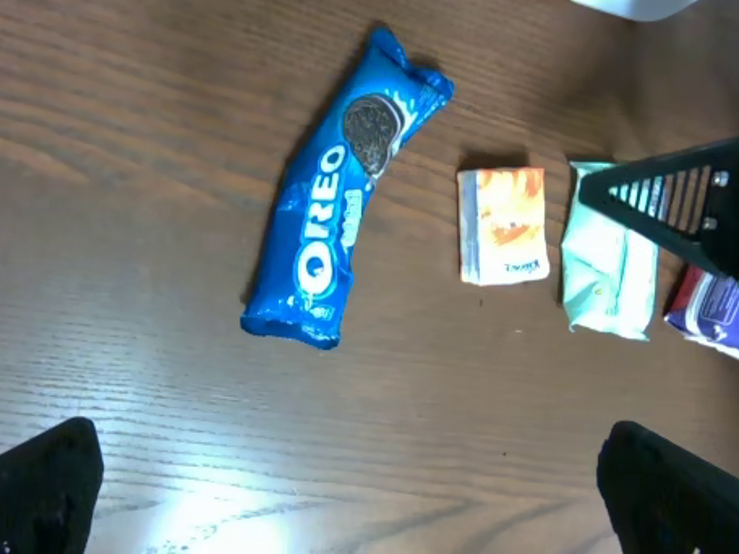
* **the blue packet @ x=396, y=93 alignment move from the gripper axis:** Right by 0.028 m / up by 0.027 m.
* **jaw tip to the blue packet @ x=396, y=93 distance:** 0.248 m.
